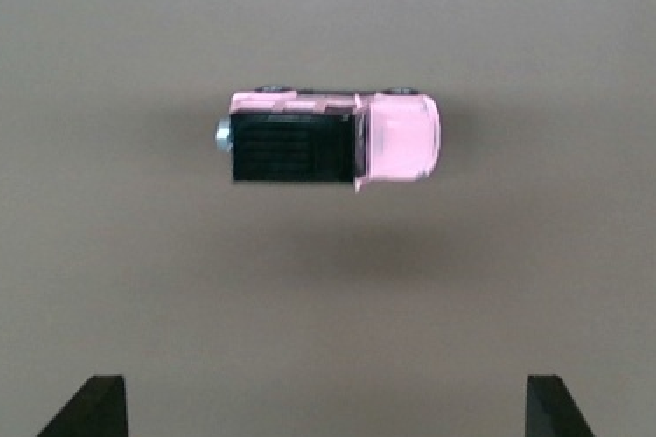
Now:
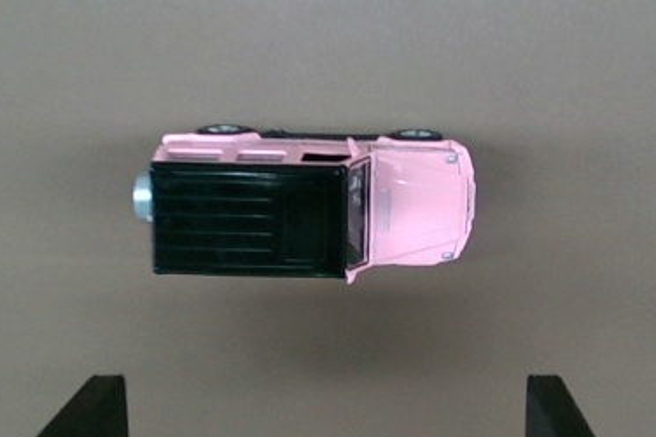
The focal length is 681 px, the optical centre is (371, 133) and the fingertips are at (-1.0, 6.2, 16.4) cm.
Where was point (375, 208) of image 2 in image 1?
[373, 141]
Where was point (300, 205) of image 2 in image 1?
[325, 138]
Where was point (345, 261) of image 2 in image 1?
[354, 174]
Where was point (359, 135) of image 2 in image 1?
[363, 92]
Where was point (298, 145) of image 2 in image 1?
[322, 99]
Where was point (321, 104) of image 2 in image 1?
[336, 71]
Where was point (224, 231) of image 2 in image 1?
[278, 154]
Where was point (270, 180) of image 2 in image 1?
[306, 123]
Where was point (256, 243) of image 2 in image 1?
[298, 162]
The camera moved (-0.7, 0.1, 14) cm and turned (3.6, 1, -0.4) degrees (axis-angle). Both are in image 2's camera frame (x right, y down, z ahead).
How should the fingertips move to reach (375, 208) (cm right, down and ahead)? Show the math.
Same point in image 1: (373, 141)
Lens distortion: small
Corrected for the turn = (373, 141) rotated by (-3.6, -1, 0.4) degrees = (361, 184)
Shift in y = 184 - 208 = -24 px
Pixels from centre = 184 - 133 = 51 px
Depth = (focal length * move down - pixels from centre * move ahead) / shift = (681 * 0.1 - 51 * 14) / (-24) = (68.1 - 714) / (-24) = -645.9 / (-24) = 26.9 cm
Right of the camera = (x - centre x) * depth / focal length = (375 - 371) * 26.9 / 681 = 0.2 cm
Down from the camera = (y - centre y) * depth / focal length = (208 - 133) * 26.9 / 681 = 3.0 cm
From the fingertips = (right, down, depth) - fingertips = (0.2, 3.0, 26.9) - (-1.0, 6.2, 16.4) = (1.2, -3.2, 10.5) cm
Between the fingers? no
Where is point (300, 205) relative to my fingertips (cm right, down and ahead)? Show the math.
Same point in image 1: (325, 138)
Lens distortion: small
Corrected for the turn = (325, 138) rotated by (-3.6, -1, 0.4) degrees = (313, 181)
Shift in y = 181 - 205 = -24 px
Pixels from centre = 181 - 133 = 48 px
Depth = (focal length * move down - pixels from centre * move ahead) / shift = (681 * 0.1 - 48 * 14) / (-24) = (68.1 - 672) / (-24) = -603.9 / (-24) = 25.2 cm
Right of the camera = (x - centre x) * depth / focal length = (300 - 371) * 25.2 / 681 = -2.6 cm
Down from the camera = (y - centre y) * depth / focal length = (205 - 133) * 25.2 / 681 = 2.7 cm
From the fingertips = (right, down, depth) - fingertips = (-2.6, 2.7, 25.2) - (-1.0, 6.2, 16.4) = (-1.6, -3.5, 8.8) cm
Between the fingers? no
